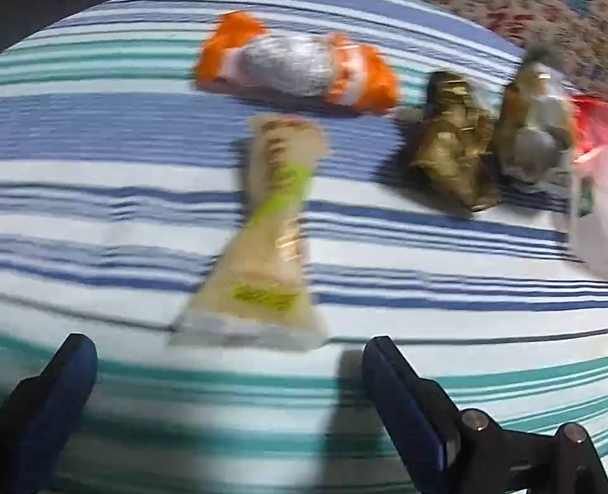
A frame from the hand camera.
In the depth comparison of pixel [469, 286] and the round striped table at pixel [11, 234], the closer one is the round striped table at pixel [11, 234].
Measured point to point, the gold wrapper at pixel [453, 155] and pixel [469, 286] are 6 cm apart.
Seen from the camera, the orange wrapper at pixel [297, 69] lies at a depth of 18 cm.
